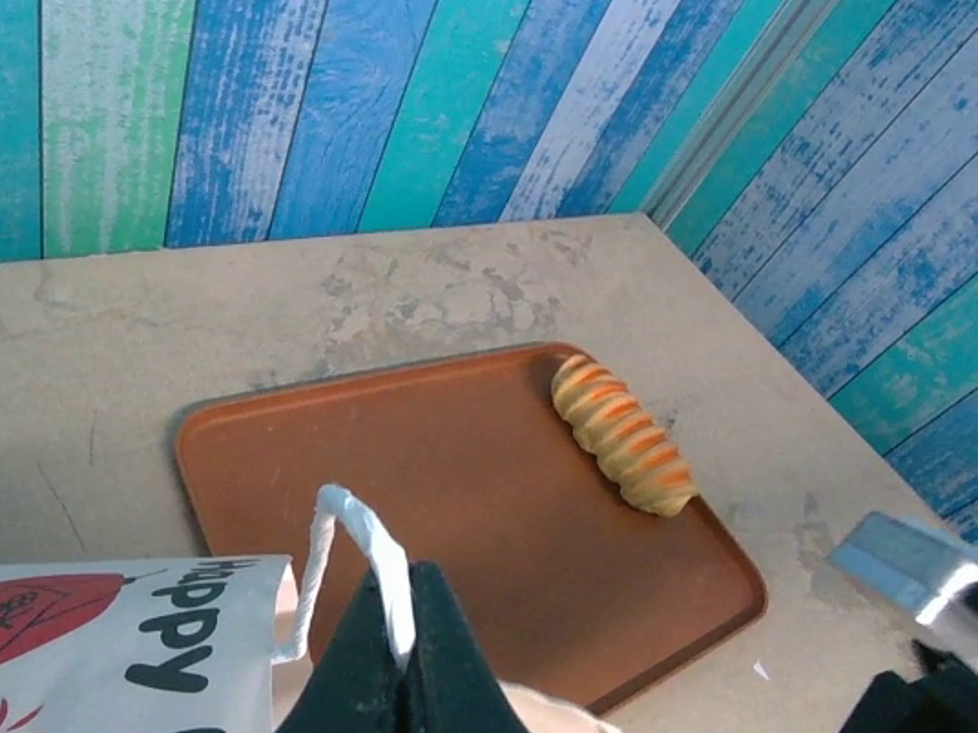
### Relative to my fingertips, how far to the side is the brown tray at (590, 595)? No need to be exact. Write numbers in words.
Right thirteen centimetres.

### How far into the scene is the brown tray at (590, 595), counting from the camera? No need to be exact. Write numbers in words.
Forty-eight centimetres.

